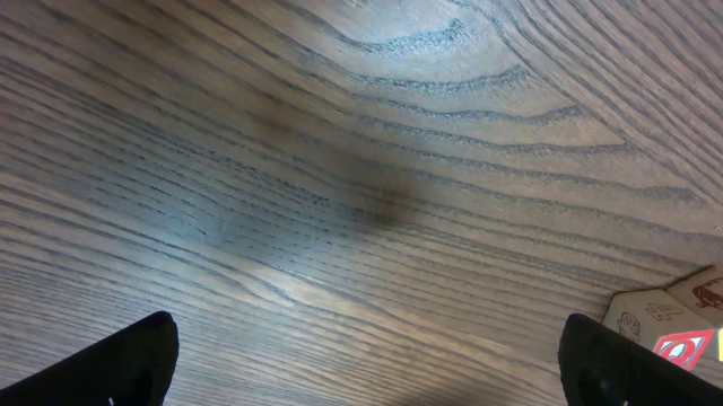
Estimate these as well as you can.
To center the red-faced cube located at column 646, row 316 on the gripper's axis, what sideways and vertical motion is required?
Right 146 mm / down 61 mm.
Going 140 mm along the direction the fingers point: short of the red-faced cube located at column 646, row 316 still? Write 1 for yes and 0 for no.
0
